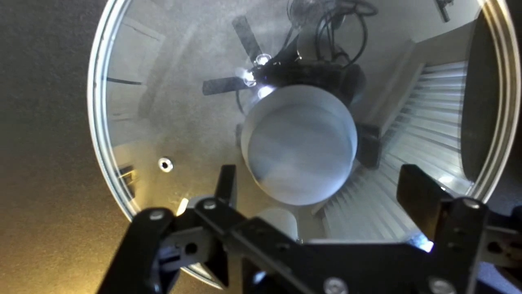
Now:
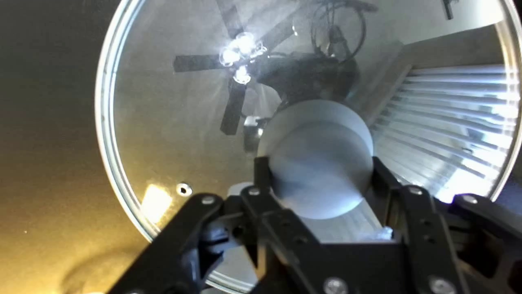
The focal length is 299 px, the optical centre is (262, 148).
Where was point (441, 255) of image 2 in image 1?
on the gripper
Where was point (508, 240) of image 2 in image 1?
on the gripper
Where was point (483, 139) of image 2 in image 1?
out of view
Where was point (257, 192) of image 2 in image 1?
on the gripper
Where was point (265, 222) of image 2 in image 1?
on the gripper
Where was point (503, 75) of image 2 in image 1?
out of view
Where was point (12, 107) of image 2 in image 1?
out of view
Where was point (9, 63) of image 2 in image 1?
out of view
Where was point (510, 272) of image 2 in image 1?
on the gripper
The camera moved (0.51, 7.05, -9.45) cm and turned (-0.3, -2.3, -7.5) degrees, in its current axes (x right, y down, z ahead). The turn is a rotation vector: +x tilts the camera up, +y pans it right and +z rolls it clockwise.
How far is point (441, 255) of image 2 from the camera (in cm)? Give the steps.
In image 1: it moves with the camera, so can't triangulate
Estimated depth ≈ 8.1 cm
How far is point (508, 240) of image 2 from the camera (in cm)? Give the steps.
In image 1: it moves with the camera, so can't triangulate
Estimated depth ≈ 9.8 cm
